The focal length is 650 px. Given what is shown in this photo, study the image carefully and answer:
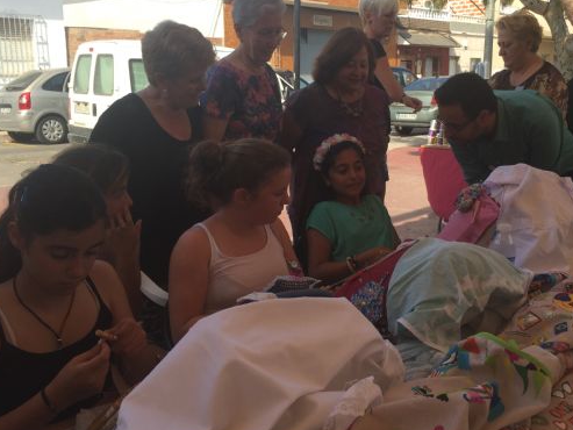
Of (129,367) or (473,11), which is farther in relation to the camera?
(473,11)

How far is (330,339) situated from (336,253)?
3.47ft

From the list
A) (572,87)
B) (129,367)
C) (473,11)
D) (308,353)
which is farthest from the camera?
(473,11)

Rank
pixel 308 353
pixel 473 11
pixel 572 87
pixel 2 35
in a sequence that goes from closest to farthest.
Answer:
pixel 308 353 < pixel 572 87 < pixel 2 35 < pixel 473 11

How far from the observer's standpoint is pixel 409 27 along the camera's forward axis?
23.0 m

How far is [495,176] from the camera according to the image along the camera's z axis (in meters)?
2.37

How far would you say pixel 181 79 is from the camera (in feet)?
7.37

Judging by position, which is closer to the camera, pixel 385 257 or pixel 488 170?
pixel 385 257

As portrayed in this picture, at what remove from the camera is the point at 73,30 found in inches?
615

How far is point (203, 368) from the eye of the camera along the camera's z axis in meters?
1.22

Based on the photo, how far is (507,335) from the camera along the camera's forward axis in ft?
5.77

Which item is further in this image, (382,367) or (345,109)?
(345,109)

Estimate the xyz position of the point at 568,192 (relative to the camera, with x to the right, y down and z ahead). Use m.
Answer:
(1.05, -0.08, 2.37)

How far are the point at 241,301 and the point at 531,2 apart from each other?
9.72m

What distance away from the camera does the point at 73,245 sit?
1.44 m

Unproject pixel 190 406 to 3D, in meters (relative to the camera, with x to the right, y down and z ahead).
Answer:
(-0.17, 0.34, 1.17)

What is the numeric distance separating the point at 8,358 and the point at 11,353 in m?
0.01

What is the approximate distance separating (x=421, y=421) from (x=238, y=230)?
2.98 feet

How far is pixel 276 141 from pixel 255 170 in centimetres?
80

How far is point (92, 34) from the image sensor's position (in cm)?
1619

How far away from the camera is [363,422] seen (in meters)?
1.23

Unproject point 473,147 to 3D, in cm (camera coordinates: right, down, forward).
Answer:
(81, -29, 277)

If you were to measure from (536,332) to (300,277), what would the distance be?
0.68m
